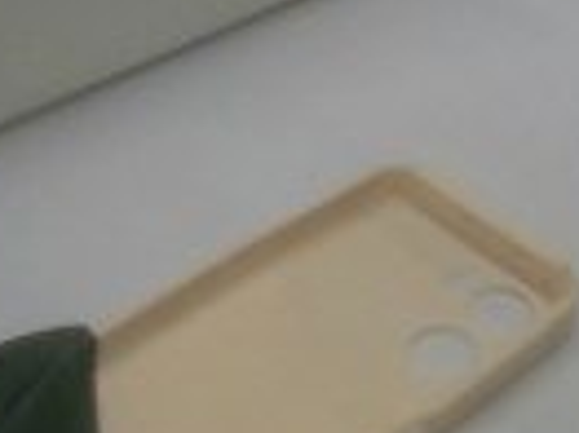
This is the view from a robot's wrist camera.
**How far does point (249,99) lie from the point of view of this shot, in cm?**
It's roughly 34.1 cm from the lens.

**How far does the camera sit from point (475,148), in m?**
I'd say 0.304 m.

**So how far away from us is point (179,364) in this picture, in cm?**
It's about 25.4 cm away.

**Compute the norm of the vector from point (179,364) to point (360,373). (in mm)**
Estimated: 48 mm.

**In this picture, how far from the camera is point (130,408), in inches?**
9.7 in or so.

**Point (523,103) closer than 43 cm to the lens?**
yes

